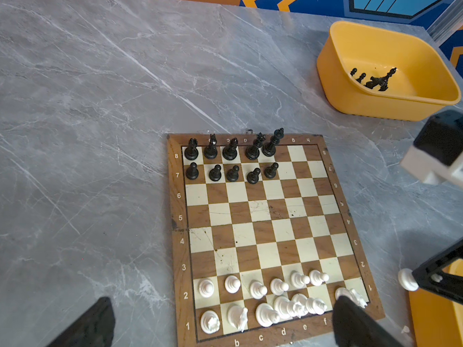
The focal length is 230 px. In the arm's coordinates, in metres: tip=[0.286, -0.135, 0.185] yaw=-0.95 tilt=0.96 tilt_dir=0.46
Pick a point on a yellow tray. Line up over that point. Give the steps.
Yellow tray: at (442, 318)
Where the gripper would land: (186, 308)
Error right in the picture ≈ 0.273 m
Error up in the picture ≈ -0.012 m
Picture right, in the arm's axes = (cos(yaw), sin(yaw)) = (cos(-0.95), sin(-0.95)) = (0.582, -0.813)
Picture up, in the arm's axes = (-sin(yaw), cos(yaw)) = (0.813, 0.582)
Move = error right · picture right + error up · picture up = 0.273 · (0.582, -0.813) + (-0.012) · (0.813, 0.582) = (0.149, -0.229) m
Goal = tip + move = (0.286, -0.135) + (0.149, -0.229) = (0.435, -0.364) m
Length of the move = √(0.149² + (-0.229)²) = 0.273 m
Already lined up (within 0.02 m)? 0.273 ≥ 0.02, so no
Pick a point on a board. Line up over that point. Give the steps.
Board: at (265, 230)
Where the gripper would land: (186, 308)
Error right in the picture ≈ 0.090 m
Error up in the picture ≈ 0.078 m
Picture right, in the arm's axes = (cos(yaw), sin(yaw)) = (cos(-0.95), sin(-0.95)) = (0.582, -0.813)
Picture up, in the arm's axes = (-sin(yaw), cos(yaw)) = (0.813, 0.582)
Move = error right · picture right + error up · picture up = 0.090 · (0.582, -0.813) + 0.078 · (0.813, 0.582) = (0.116, -0.028) m
Goal = tip + move = (0.286, -0.135) + (0.116, -0.028) = (0.402, -0.163) m
Length of the move = √(0.116² + (-0.028)²) = 0.119 m
Already lined up (within 0.02 m)? 0.119 ≥ 0.02, so no
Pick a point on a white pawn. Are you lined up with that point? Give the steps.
White pawn: at (279, 286)
Where the gripper would land: (186, 308)
Error right in the picture ≈ 0.098 m
Error up in the picture ≈ 0.020 m
Picture right, in the arm's axes = (cos(yaw), sin(yaw)) = (cos(-0.95), sin(-0.95)) = (0.582, -0.813)
Picture up, in the arm's axes = (-sin(yaw), cos(yaw)) = (0.813, 0.582)
Move = error right · picture right + error up · picture up = 0.098 · (0.582, -0.813) + 0.020 · (0.813, 0.582) = (0.073, -0.068) m
Goal = tip + move = (0.286, -0.135) + (0.073, -0.068) = (0.359, -0.203) m
Length of the move = √(0.073² + (-0.068)²) = 0.100 m
Lined up (within 0.02 m)? 0.100 ≥ 0.02, so no
